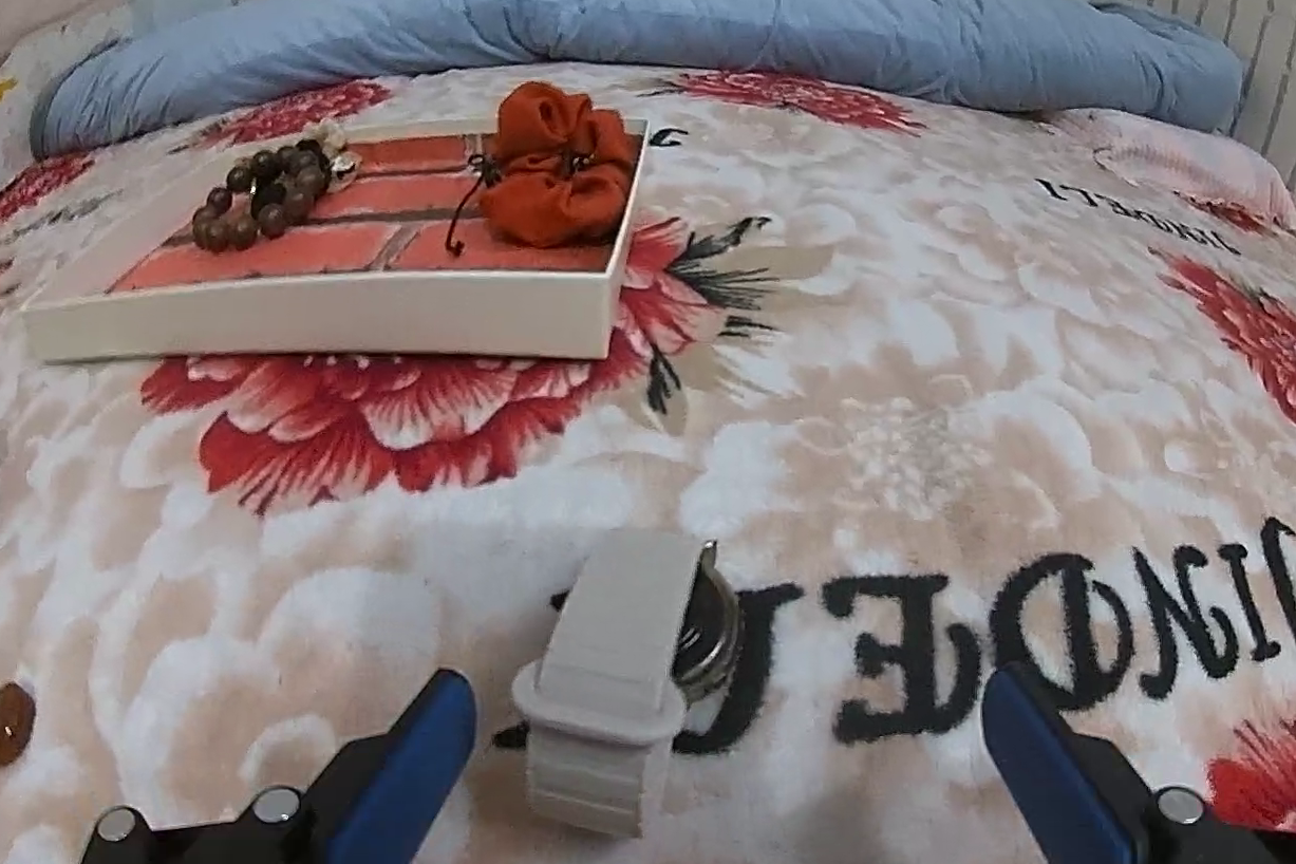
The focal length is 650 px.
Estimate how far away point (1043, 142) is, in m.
0.668
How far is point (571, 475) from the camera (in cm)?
19.1
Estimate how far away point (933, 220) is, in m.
0.362
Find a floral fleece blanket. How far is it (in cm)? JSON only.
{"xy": [978, 397], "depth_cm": 23.4}
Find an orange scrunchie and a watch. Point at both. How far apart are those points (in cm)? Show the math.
Orange scrunchie: at (562, 154), depth ≈ 28.7 cm
Watch: at (644, 645), depth ≈ 10.3 cm
Gap in the image plane ≈ 20.1 cm
Depth gap = 28.7 - 10.3 = 18.4 cm
Distance = √(gap in the image plane² + depth gap²) = √(20.1² + 18.4²) = 27.3 cm
